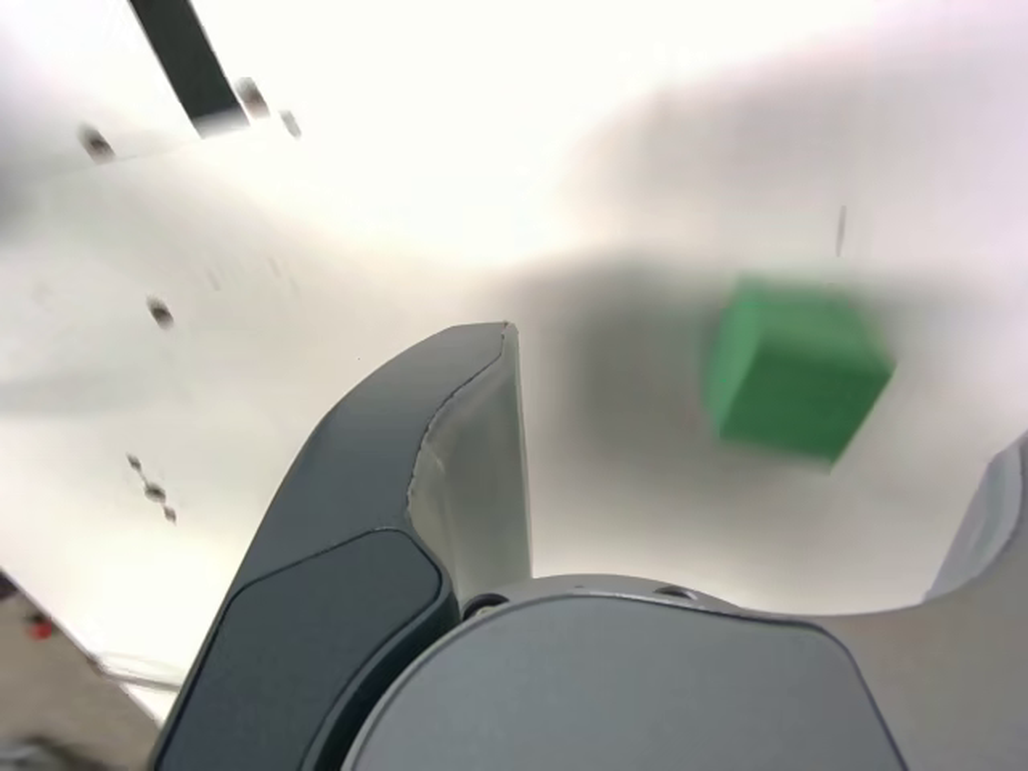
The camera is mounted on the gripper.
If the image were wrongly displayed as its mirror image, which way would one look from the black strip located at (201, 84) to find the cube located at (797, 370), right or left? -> left
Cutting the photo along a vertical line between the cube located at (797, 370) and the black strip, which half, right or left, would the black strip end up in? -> left
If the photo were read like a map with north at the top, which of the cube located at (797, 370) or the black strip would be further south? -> the cube
